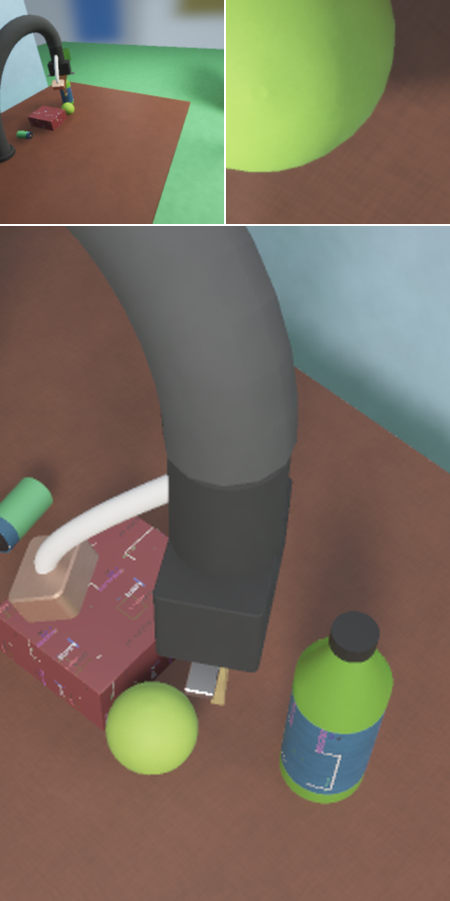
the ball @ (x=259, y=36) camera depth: 0.127 metres
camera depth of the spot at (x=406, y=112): 0.211 metres
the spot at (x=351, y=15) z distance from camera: 0.135 metres
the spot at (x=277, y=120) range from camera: 0.134 metres
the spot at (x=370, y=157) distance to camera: 0.217 metres
